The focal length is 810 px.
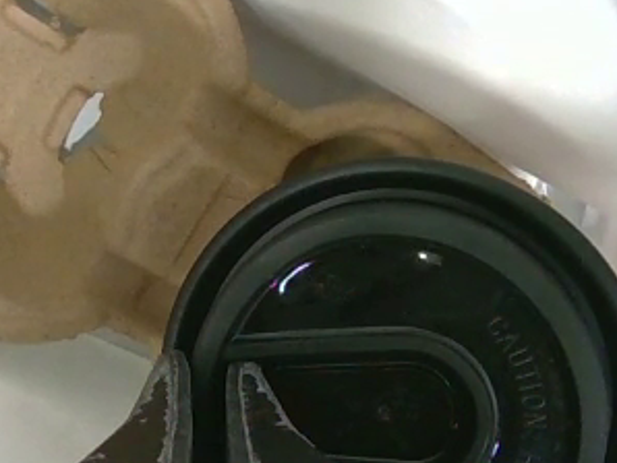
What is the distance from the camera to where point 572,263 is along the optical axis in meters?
0.147

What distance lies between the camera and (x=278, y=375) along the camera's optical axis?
5.86 inches

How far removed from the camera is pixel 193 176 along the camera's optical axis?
0.182 m

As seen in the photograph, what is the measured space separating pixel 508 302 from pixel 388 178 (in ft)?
0.104

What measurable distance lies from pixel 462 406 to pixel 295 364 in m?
0.031

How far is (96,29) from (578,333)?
0.113 metres

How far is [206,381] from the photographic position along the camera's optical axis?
0.150 m

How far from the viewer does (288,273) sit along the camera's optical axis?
151 mm

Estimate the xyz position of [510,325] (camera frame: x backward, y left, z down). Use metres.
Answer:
(-0.150, -0.036, 0.017)

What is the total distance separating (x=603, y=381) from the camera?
0.496ft

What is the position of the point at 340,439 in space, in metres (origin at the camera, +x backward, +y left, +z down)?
(-0.148, -0.006, 0.038)

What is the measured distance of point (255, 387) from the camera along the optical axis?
0.126 meters

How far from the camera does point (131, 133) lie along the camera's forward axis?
173 mm

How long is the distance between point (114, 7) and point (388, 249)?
0.261 feet

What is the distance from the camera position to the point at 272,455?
9.6cm

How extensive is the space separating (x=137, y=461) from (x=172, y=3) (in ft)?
0.377

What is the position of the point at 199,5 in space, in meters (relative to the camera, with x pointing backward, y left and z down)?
(-0.179, 0.024, -0.050)
